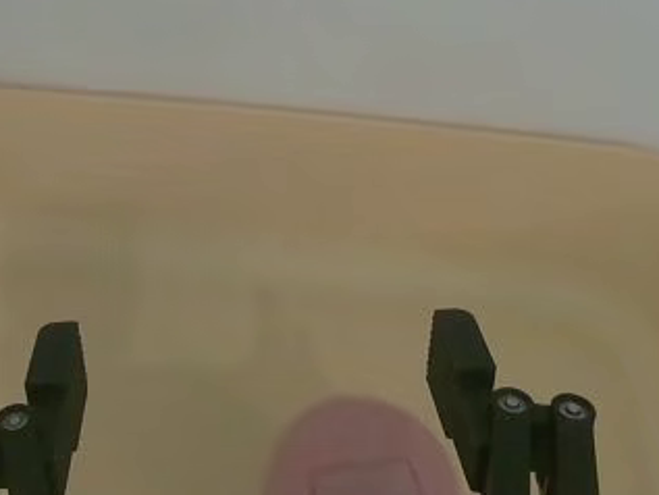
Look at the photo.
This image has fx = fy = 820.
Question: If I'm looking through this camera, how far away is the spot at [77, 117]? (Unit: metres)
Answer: approx. 0.290m

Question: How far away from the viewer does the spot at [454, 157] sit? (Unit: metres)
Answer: approx. 0.307m

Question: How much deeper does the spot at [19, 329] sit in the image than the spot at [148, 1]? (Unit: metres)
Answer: approx. 0.051m

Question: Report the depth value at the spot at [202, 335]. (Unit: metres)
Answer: approx. 0.326m

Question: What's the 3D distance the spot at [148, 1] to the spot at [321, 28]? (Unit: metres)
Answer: approx. 0.058m

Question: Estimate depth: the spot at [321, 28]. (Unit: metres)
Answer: approx. 0.270m

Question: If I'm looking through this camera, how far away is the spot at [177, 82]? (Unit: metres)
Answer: approx. 0.290m

